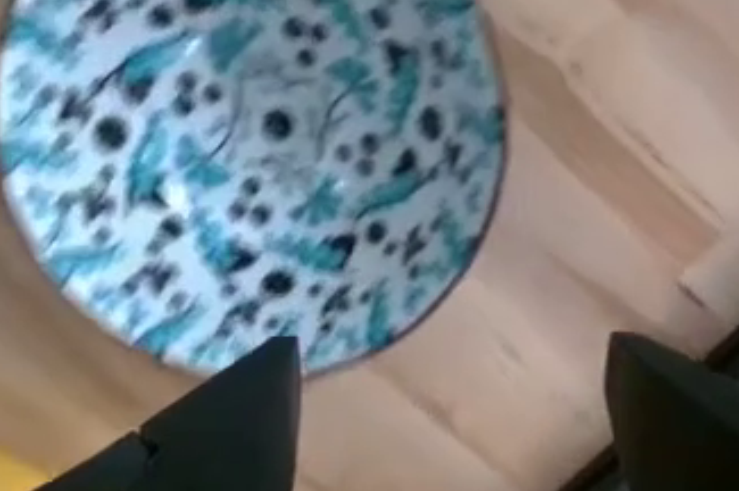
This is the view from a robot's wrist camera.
Prompt: How far would my fingertips travel in a straight line to get to the white blue-green-patterned ceramic mini bowl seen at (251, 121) in mm?
Response: 131 mm.

